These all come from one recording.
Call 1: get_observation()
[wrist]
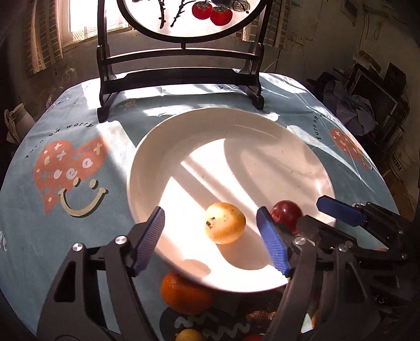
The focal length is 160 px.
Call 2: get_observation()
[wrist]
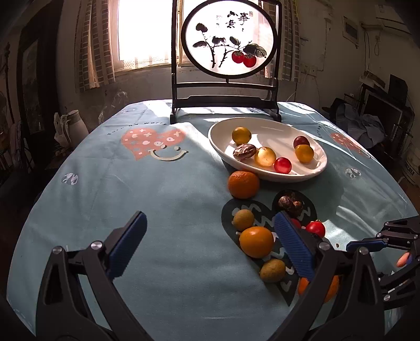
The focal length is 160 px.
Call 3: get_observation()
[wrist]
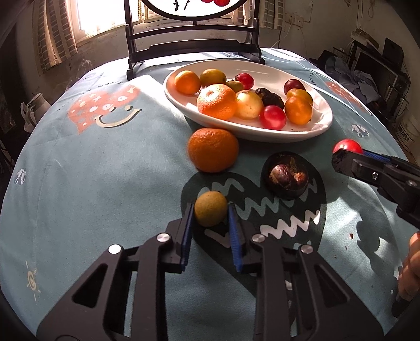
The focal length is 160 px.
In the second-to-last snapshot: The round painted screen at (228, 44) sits 16 inches from the camera.
